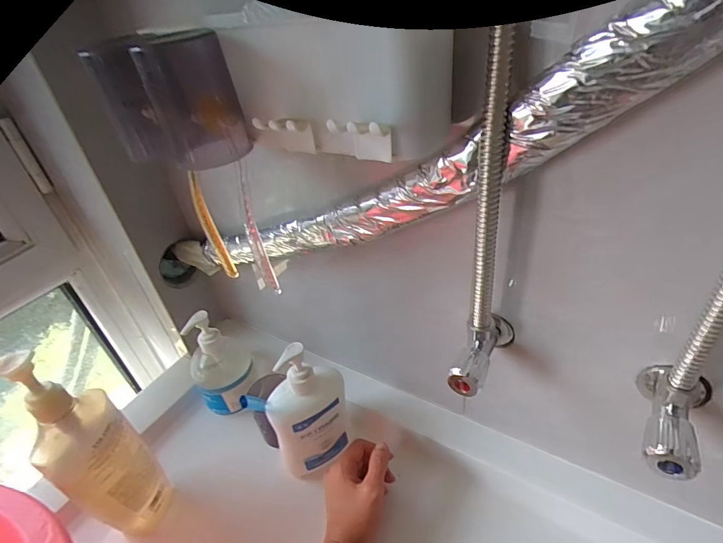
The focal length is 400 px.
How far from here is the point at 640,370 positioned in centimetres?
34.4

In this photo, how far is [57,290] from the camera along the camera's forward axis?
651 mm

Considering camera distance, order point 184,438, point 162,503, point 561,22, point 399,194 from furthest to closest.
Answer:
point 184,438 → point 162,503 → point 399,194 → point 561,22

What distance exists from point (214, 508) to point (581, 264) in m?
0.56

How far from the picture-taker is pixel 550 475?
45.0cm

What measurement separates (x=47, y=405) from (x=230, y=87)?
0.33 m

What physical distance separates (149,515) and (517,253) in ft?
1.67

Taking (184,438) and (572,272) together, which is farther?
(184,438)

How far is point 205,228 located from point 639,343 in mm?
402

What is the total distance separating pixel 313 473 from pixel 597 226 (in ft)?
1.39

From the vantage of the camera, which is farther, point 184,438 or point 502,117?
point 184,438

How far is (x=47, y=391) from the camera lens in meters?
0.37

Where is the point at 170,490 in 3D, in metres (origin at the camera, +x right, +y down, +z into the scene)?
(-0.242, 0.277, 0.507)

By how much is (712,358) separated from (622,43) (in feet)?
0.79

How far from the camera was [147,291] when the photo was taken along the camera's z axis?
0.75 m

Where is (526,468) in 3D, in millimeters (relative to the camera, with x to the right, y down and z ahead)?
(188, 225, 457)

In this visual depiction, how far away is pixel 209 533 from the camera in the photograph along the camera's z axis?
543 mm

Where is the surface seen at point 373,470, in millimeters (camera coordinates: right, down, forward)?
(13, 215, 434)

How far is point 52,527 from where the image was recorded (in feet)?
1.10

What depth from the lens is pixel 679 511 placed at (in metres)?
0.41

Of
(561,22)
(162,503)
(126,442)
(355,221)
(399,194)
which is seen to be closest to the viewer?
(561,22)

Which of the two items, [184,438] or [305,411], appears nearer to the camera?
[305,411]

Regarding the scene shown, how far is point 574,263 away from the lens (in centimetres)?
33.2
